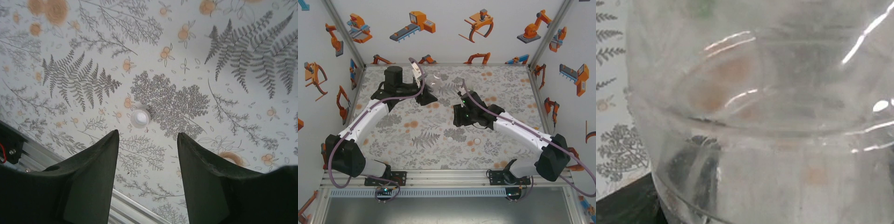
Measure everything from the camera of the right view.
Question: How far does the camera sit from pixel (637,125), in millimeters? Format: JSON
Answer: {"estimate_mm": 404}

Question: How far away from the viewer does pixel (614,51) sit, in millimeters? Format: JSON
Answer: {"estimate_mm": 428}

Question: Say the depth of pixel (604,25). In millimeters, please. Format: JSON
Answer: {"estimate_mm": 437}

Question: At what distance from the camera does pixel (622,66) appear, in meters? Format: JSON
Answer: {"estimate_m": 0.423}

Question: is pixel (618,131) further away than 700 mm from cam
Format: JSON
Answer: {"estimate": false}

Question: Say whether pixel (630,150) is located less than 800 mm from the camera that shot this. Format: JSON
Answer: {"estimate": true}

